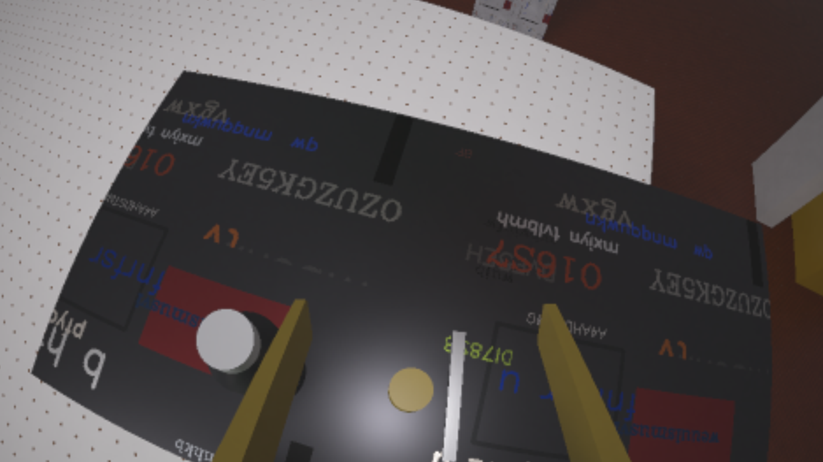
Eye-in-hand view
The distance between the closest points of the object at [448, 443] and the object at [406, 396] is 1.2 centimeters.
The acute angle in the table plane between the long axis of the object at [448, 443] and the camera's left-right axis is 84 deg.
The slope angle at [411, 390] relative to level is 0 deg.
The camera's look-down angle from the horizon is 65 deg.
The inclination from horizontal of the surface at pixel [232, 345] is 0 deg.
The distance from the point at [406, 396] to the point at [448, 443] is 4.8 centimeters.
